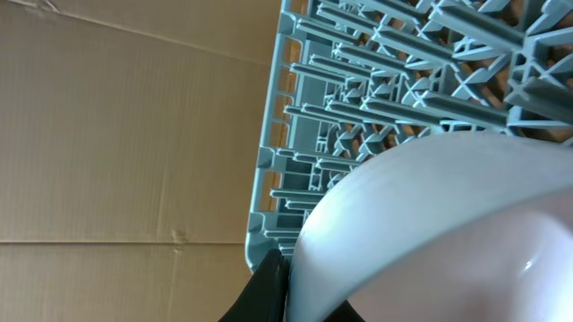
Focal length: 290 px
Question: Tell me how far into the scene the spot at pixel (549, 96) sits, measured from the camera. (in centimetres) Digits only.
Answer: 12.2

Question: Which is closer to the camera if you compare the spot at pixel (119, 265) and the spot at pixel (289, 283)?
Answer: spot at pixel (289, 283)

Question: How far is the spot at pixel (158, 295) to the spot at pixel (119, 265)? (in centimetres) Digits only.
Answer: 10.0

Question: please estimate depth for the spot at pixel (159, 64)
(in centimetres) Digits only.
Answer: 52.4

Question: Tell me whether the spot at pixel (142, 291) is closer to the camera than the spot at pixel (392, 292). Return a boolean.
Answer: False

